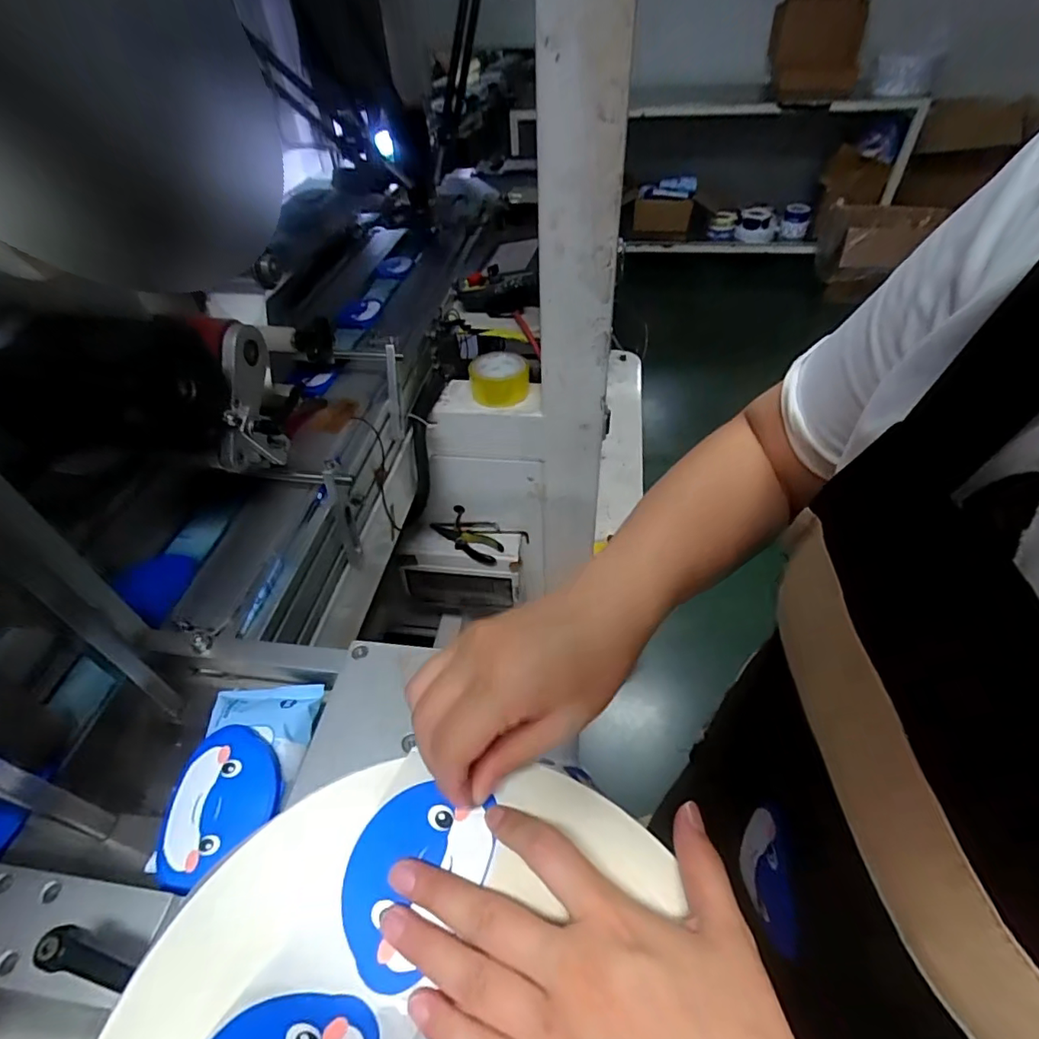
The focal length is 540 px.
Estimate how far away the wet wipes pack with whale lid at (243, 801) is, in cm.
37.9
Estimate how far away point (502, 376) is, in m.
0.893
